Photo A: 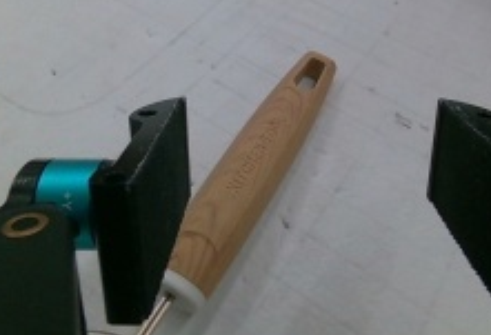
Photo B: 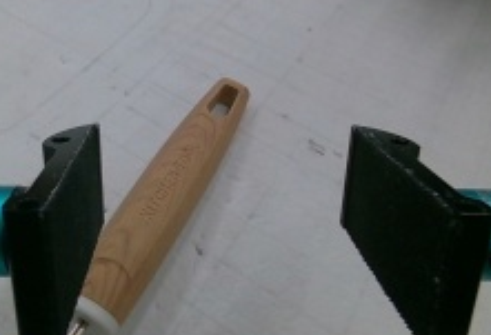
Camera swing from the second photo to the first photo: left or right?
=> left
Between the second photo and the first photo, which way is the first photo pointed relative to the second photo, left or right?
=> left
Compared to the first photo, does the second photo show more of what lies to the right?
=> yes
